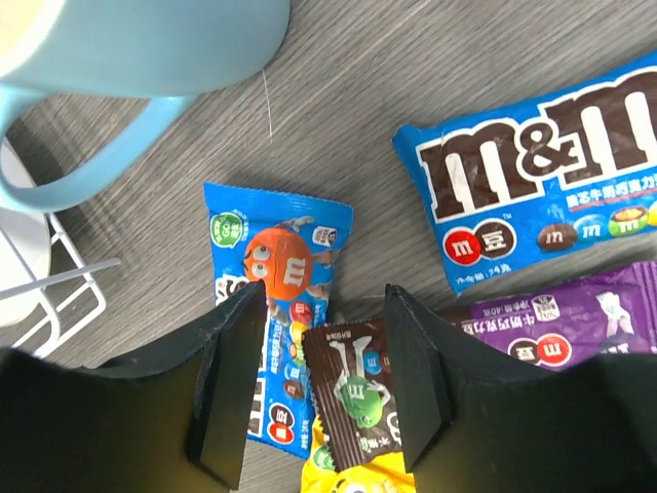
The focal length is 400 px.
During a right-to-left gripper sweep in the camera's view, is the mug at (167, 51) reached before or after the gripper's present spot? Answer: After.
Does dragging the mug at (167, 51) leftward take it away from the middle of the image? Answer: Yes.
